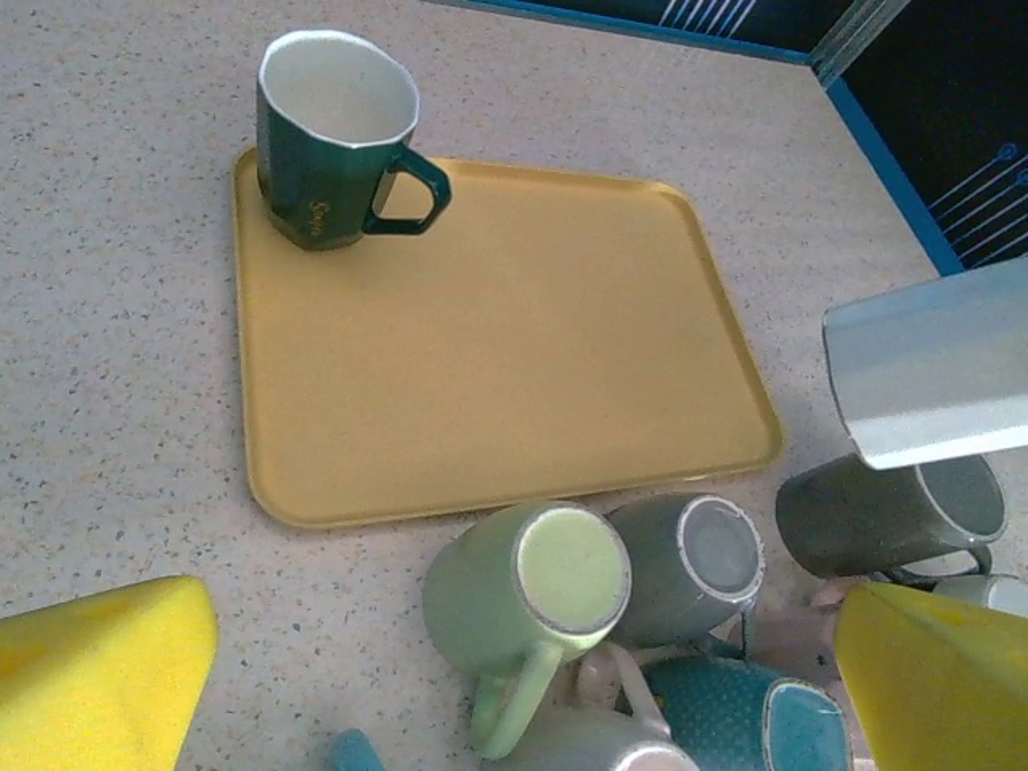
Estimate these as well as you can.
The green mug seen at (x=338, y=105) is approximately nine centimetres in width.
The tray has a depth from the camera of forty-four centimetres.
Looking through the camera, the green mug seen at (x=338, y=105) is about thirty-five centimetres away.
